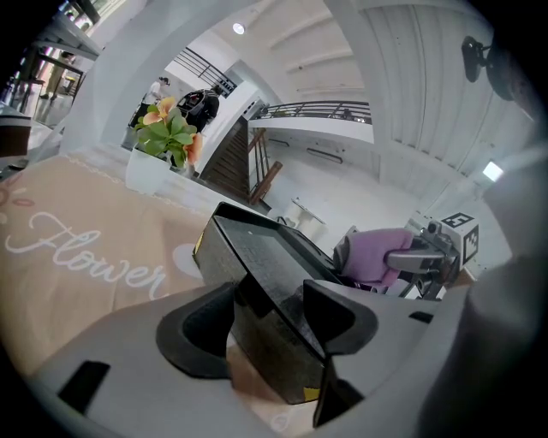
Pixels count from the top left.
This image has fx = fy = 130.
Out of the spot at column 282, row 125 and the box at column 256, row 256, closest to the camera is the box at column 256, row 256.
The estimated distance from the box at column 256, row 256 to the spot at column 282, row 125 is 4.30 m.
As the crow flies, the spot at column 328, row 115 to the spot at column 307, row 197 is 2.23 m.
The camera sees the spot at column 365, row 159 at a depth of 2.50 m.
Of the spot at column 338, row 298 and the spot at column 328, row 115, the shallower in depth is the spot at column 338, row 298.
